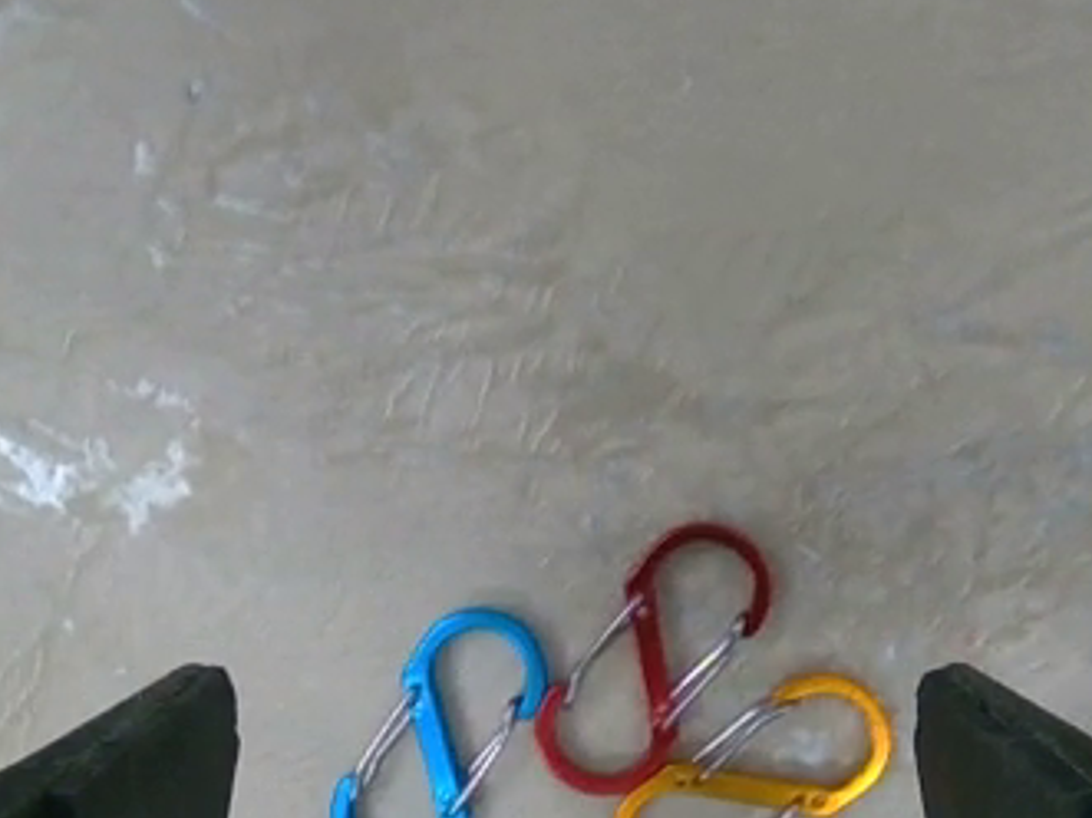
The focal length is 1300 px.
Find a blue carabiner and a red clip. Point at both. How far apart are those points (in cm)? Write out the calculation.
Blue carabiner: at (453, 780), depth: about 22.1 cm
Red clip: at (668, 691), depth: about 21.4 cm
Offset in the image plane: about 3.9 cm
Depth offset = 22.1 - 21.4 = 0.7 cm
Straight-line distance = sqrt(offset in the image plane^2 + depth offset^2) = sqrt(3.9^2 + 0.7^2) = 4.0 cm
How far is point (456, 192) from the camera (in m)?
0.21
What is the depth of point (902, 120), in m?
0.20
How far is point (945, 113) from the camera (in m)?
0.20
